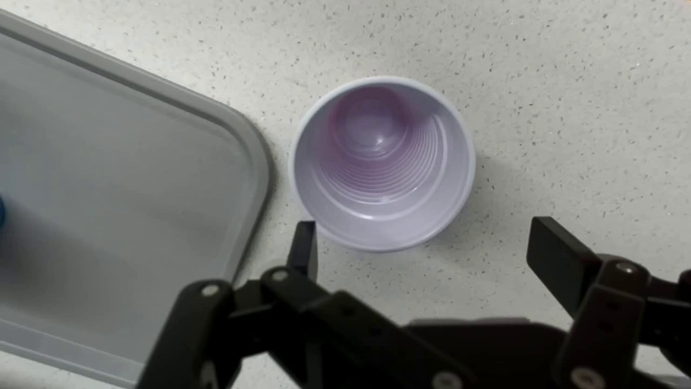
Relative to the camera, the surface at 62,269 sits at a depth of 35.3 cm.
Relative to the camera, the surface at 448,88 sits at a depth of 29.4 cm.
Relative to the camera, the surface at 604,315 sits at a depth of 8.5 cm.
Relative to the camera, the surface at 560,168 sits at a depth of 31.6 cm.
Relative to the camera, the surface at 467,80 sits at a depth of 29.2 cm.
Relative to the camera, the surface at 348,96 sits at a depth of 29.2 cm.
